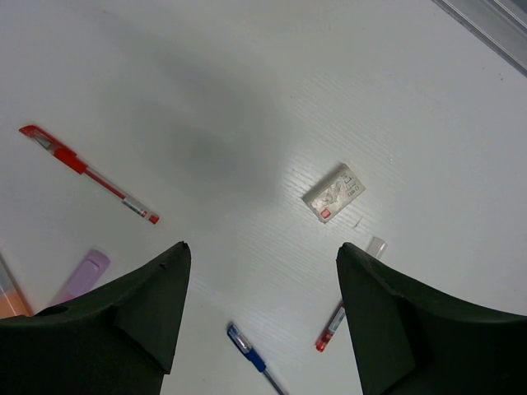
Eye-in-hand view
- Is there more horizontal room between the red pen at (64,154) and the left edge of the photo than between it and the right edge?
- No
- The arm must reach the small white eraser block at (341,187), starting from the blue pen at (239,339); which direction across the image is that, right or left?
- Right
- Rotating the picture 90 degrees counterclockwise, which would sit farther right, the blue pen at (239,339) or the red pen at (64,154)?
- The blue pen
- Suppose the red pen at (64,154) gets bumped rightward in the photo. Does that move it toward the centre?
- Yes
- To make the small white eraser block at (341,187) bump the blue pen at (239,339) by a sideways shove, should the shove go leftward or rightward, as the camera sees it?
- Leftward
